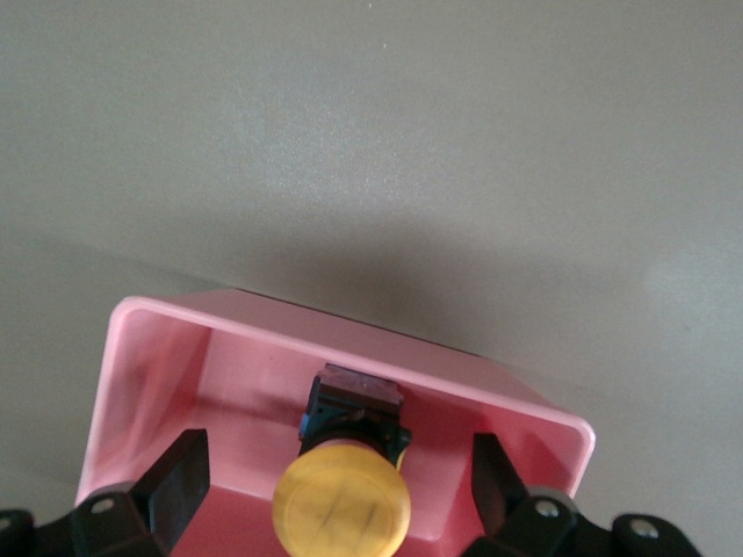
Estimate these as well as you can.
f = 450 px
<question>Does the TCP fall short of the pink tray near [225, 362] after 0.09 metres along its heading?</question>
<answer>no</answer>
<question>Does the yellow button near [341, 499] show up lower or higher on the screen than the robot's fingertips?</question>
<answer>lower</answer>
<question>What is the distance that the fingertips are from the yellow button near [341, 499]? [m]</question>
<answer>approx. 0.044 metres</answer>
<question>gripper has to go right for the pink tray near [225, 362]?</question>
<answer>no</answer>
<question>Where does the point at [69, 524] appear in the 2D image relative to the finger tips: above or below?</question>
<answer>below</answer>
